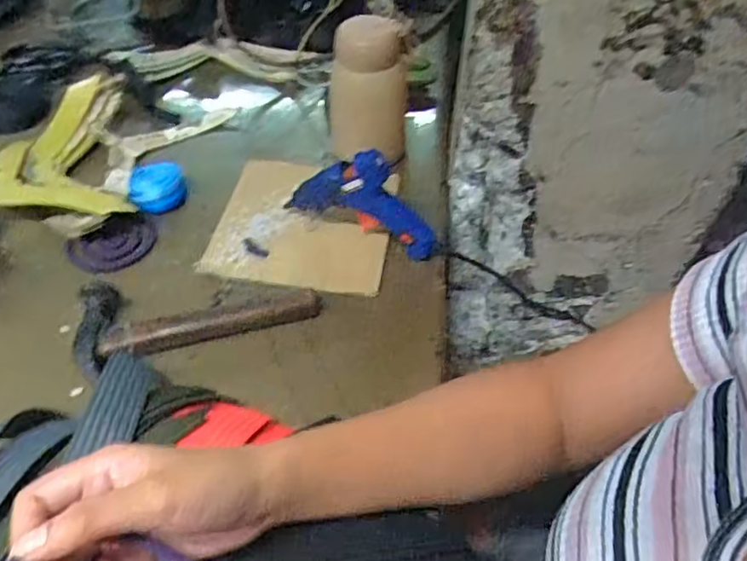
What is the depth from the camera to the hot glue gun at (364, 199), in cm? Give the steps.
Edge pixels: (296, 188), (437, 247)
True span across the line of sight ≈ 13.1 cm
Span in pixels = √((437 - 296)² + (247 - 188)²) = 153 px
Focal length ≈ 610 px
Distance = focal length · true span / span in pixels = 610 · 13.1 / 153 = 52.2 cm
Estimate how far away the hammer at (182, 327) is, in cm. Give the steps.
Edge pixels: (77, 364), (318, 295)
True span across the line of sight ≈ 20.0 cm
Span in pixels = √((318 - 77)² + (364 - 295)²) = 251 px
Distance = focal length · true span / span in pixels = 610 · 20.0 / 251 = 48.6 cm
